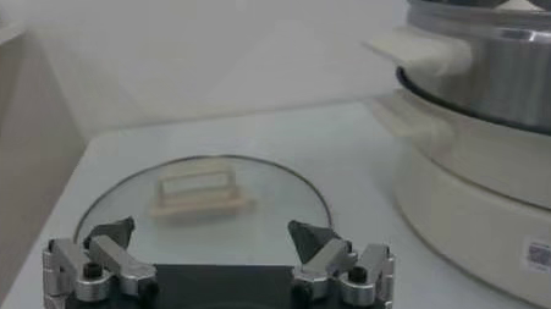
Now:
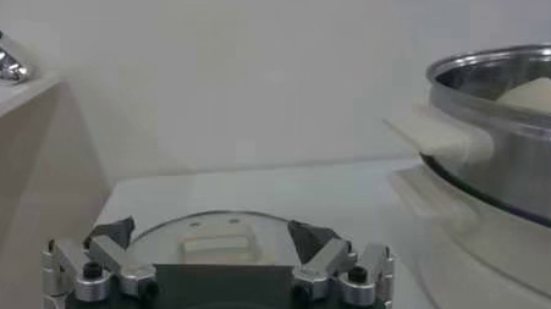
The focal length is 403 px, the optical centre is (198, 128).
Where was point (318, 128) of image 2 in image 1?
[294, 72]
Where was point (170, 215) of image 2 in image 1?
[148, 163]
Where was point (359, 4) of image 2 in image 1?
out of view
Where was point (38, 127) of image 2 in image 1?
[5, 83]
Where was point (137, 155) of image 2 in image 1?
[111, 108]
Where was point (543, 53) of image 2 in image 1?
out of view
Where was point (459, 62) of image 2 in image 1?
out of view
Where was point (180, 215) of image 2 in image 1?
[158, 163]
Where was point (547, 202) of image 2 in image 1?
[524, 106]
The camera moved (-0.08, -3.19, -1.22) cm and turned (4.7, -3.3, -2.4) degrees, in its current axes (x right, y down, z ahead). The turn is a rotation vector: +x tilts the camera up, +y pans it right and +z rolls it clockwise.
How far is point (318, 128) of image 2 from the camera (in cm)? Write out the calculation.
Same point in image 1: (294, 72)
Lens distortion: small
With the camera's turn undone = (294, 72) rotated by (-4.7, 3.3, 2.4) degrees = (320, 109)
Parallax in y = 109 − 128 = -19 px
Pixels from centre = 109 − 128 = -19 px
Depth = (focal length × move down − pixels from centre × move ahead) / parallax = (403 × (-3.19) − (-19) × (-1.22)) / (-19) = (-1285.57 − 23.18) / (-19) = -1308.75 / (-19) = 68.9 cm
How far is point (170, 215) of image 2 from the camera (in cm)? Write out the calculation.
Same point in image 1: (148, 163)
Lens distortion: small
With the camera's turn undone = (148, 163) rotated by (-4.7, 3.3, 2.4) degrees = (169, 195)
Parallax in y = 195 − 215 = -20 px
Pixels from centre = 195 − 128 = 67 px
Depth = (focal length × move down − pixels from centre × move ahead) / parallax = (403 × (-3.19) − 67 × (-1.22)) / (-20) = (-1285.57 − (-81.74)) / (-20) = -1203.83 / (-20) = 60.2 cm
